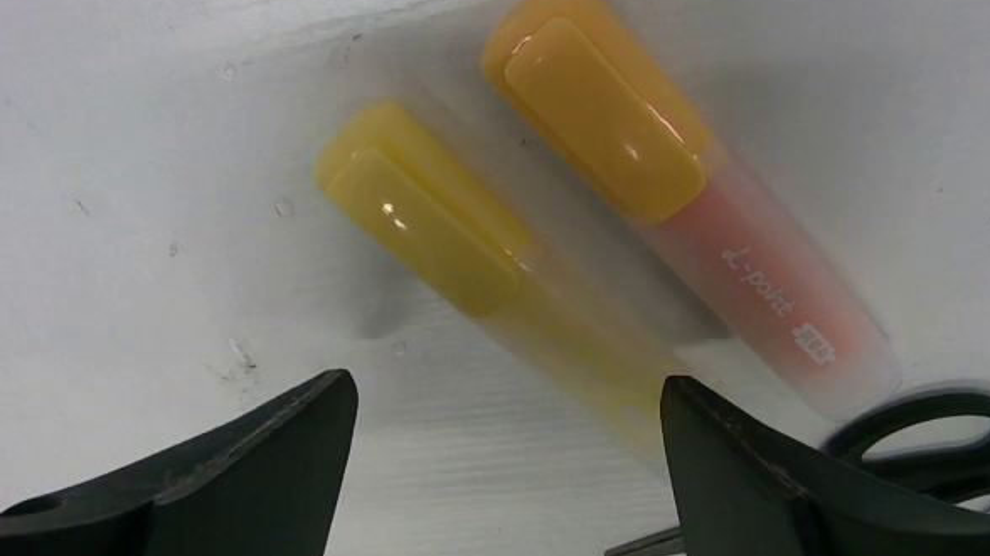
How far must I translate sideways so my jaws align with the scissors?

11.9 cm right

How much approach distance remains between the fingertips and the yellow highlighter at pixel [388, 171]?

1.6 cm

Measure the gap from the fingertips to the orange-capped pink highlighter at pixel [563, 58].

7.2 cm

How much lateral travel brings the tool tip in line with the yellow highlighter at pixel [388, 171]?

2.1 cm left

